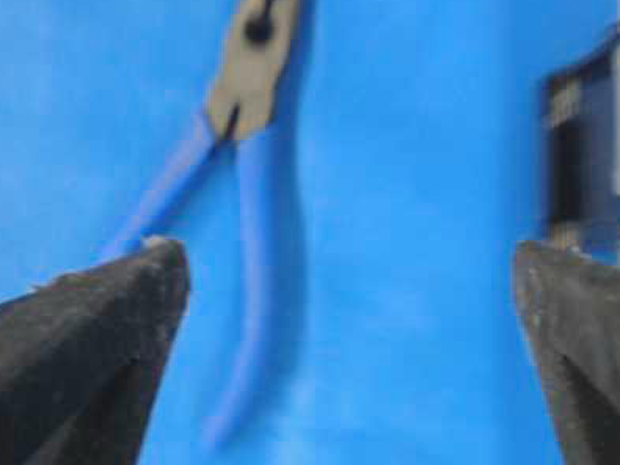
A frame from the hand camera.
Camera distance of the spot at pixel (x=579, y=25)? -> 28.0cm
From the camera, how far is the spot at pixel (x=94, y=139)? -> 29.9cm
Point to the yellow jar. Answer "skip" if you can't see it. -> skip
